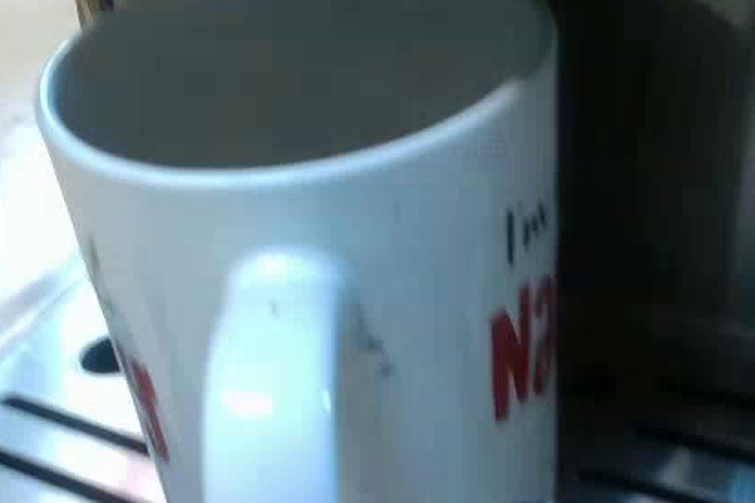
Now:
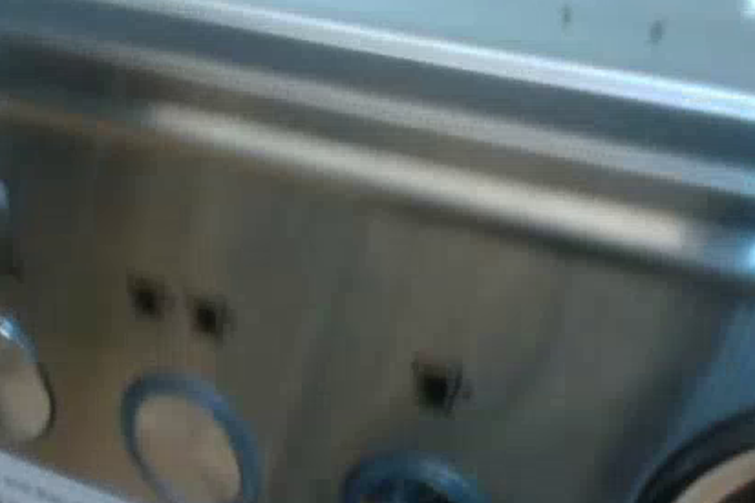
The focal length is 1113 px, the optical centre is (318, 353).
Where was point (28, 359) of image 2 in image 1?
out of view
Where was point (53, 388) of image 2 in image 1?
out of view
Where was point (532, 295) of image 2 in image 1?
out of view
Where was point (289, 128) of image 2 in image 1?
out of view
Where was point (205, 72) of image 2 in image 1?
out of view
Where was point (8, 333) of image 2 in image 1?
out of view
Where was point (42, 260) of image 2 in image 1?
out of view
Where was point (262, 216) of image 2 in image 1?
out of view
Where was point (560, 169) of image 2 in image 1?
out of view
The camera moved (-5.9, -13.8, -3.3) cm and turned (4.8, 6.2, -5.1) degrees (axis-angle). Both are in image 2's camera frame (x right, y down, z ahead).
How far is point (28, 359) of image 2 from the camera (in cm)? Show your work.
Same point in image 1: out of view, so can't triangulate
Depth ≈ 13.8 cm
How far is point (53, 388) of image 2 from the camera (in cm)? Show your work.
Same point in image 1: out of view, so can't triangulate
Depth ≈ 13.8 cm
